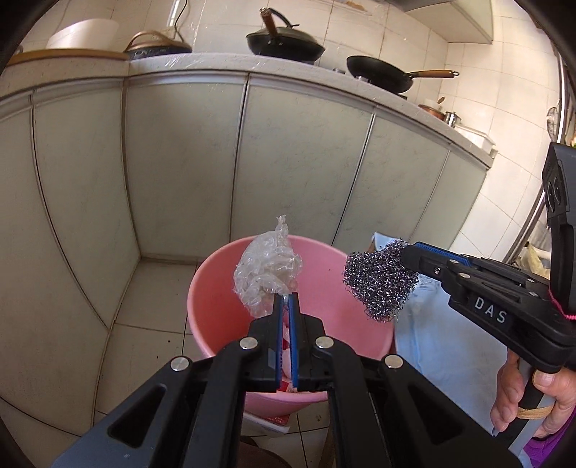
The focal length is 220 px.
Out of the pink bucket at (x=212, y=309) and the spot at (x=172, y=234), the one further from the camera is the spot at (x=172, y=234).
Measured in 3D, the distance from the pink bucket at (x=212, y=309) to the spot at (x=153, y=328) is fifty-four centimetres.
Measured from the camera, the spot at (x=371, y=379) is six centimetres away.
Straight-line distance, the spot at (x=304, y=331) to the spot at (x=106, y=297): seventy centimetres.
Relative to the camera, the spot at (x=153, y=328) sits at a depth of sixty centimetres.
